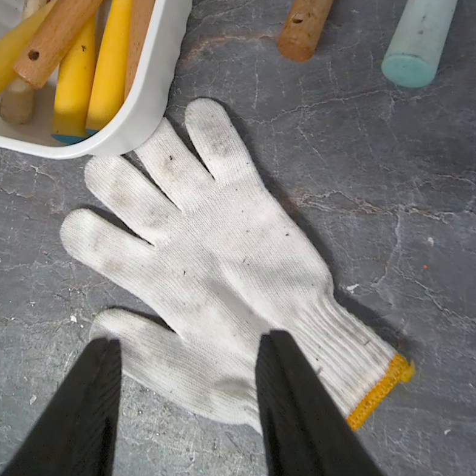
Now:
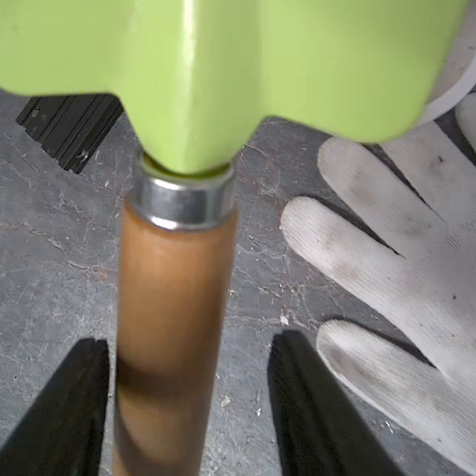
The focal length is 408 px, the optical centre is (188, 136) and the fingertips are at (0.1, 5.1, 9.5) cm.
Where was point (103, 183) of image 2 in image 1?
out of view
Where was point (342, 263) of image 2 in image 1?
[109, 260]
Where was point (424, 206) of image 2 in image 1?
[164, 199]
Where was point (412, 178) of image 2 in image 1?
[156, 177]
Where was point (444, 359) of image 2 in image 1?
[180, 324]
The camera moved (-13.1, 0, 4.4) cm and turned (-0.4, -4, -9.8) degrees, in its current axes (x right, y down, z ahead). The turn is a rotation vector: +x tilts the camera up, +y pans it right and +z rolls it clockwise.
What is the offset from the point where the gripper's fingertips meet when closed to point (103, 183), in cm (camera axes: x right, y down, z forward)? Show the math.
In image 1: out of view, so can't triangulate
Depth ≈ 29.2 cm
Right of the camera ≈ -6.1 cm
Down from the camera ≈ 3.1 cm
Offset = (right, down, depth) − fingertips = (-6.1, 3.1, 29.2) − (0.1, 5.1, 9.5) = (-6.2, -2.0, 19.7) cm
Would the fingertips close on that exact spot? no
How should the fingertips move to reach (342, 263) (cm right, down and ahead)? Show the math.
In image 1: (109, 260)
Lens distortion: small
Without the rotation = (109, 260) rotated by (0.4, 4, 9.8) degrees = (119, 243)
Disparity in x = 119 − 342 = -223 px
Pixels from centre = 119 − 188 = -69 px
Depth = (focal length × move right − pixels from centre × move ahead) / disparity = (408 × (-13.1) − (-69) × 4.4) / (-223) = (-5344.8 − (-303.6)) / (-223) = -5041.2 / (-223) = 22.6 cm
Right of the camera ≈ 8.6 cm
Down from the camera ≈ 6.6 cm
Offset = (right, down, depth) − fingertips = (8.6, 6.6, 22.6) − (0.1, 5.1, 9.5) = (8.5, 1.5, 13.1) cm
Would the fingertips close on that exact spot? no
